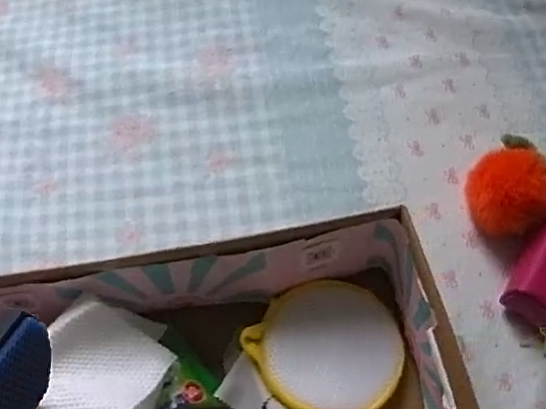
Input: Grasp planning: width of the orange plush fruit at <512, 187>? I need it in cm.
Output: Approximately 8.0 centimeters
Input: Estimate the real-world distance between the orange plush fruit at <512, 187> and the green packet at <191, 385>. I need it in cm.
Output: Approximately 28.2 centimeters
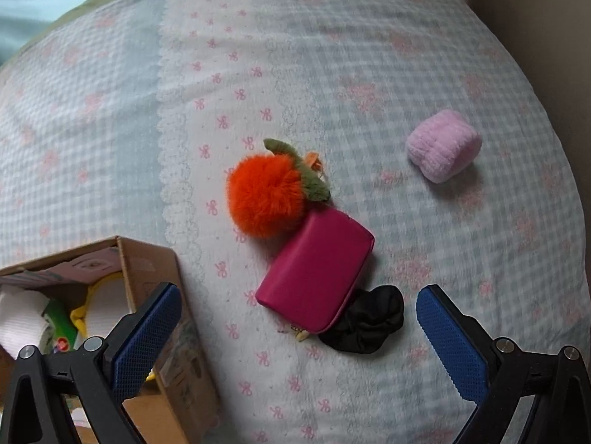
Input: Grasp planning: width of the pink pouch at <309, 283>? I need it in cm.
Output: Approximately 6.7 centimeters
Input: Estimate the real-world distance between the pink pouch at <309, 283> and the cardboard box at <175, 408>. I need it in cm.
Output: Approximately 14.1 centimeters
